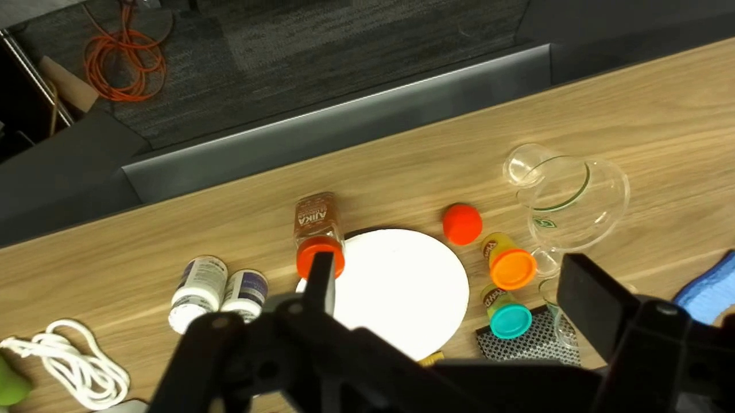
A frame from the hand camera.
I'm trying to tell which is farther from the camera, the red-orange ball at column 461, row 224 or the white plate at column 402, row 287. white plate
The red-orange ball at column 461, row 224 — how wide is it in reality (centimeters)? 4.3
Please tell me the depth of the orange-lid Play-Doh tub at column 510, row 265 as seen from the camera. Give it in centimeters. 47.4
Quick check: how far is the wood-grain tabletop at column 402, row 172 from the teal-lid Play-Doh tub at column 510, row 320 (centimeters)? 22.7
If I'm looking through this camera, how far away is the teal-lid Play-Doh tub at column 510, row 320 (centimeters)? 51.2
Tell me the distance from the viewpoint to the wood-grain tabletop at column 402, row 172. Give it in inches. 18.2
